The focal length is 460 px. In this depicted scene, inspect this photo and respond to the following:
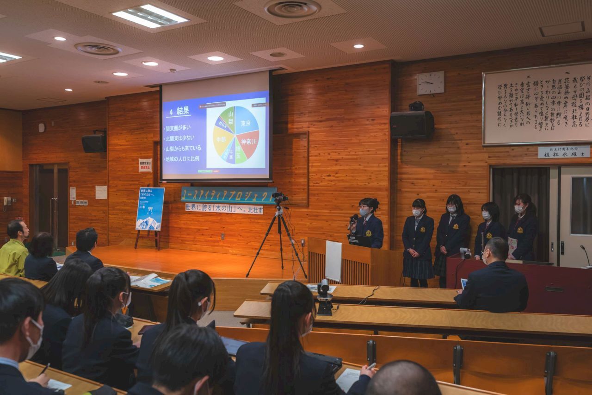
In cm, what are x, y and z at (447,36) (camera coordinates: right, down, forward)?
(184, -194, 554)

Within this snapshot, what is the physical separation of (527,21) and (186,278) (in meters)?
4.68

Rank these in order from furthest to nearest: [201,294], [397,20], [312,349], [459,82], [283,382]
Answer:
[459,82] > [397,20] > [312,349] > [201,294] > [283,382]

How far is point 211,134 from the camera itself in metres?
8.00

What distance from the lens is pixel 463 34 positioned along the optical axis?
214 inches

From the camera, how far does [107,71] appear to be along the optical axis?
737 cm

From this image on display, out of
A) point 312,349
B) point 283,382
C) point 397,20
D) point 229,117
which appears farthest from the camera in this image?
point 229,117

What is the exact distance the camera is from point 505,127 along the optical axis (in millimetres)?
6031

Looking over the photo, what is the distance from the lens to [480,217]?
6.18m

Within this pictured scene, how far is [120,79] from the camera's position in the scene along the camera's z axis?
26.2 ft

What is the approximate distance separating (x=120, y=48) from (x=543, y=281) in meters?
5.76

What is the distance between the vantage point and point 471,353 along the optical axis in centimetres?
265

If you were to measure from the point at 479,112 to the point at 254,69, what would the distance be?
136 inches

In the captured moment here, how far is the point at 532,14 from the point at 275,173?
14.1ft

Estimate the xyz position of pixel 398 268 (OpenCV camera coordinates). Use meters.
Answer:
(1.30, 0.90, 5.79)

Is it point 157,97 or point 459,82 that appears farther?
point 157,97

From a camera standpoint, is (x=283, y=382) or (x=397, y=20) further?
(x=397, y=20)

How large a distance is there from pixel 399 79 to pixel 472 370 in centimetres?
494

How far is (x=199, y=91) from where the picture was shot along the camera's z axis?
809 centimetres

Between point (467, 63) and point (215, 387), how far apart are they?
5.57 m

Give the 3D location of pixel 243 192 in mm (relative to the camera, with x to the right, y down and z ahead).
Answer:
(-901, -88, 7918)

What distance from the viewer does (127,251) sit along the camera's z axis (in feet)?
28.4

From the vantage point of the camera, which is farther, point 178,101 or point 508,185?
point 178,101
